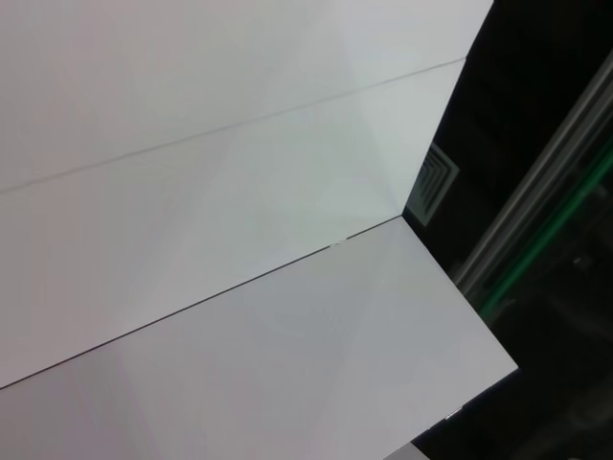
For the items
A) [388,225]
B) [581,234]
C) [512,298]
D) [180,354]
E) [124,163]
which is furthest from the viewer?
[512,298]

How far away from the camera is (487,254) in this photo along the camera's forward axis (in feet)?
9.082

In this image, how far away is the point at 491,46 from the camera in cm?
256.9

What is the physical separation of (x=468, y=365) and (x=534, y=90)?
173.6 centimetres

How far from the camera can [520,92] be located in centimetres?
252.5

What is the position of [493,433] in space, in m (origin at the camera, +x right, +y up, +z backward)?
(1.225, -1.270, -3.729)

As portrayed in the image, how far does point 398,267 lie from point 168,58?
2.296 feet

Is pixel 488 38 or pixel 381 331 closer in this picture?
pixel 381 331

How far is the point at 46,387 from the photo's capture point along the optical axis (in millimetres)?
903

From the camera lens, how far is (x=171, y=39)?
0.621 metres

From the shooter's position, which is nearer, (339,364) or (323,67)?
(323,67)

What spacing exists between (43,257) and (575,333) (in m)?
2.704

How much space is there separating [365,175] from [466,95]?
6.218 feet

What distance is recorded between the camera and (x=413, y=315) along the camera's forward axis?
3.722 ft

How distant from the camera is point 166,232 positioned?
0.845 metres

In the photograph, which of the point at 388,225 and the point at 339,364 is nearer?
the point at 339,364

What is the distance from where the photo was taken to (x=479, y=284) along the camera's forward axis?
114.54 inches

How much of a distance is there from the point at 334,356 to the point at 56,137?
62.0 centimetres

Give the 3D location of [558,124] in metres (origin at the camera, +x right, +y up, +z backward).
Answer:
(1.063, 0.450, -2.422)

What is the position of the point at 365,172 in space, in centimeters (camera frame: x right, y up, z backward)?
(11.8, 11.1, -105.0)

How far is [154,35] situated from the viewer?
0.606m

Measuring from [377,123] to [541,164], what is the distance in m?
1.624

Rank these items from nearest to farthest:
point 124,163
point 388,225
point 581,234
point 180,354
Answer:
point 124,163
point 180,354
point 388,225
point 581,234
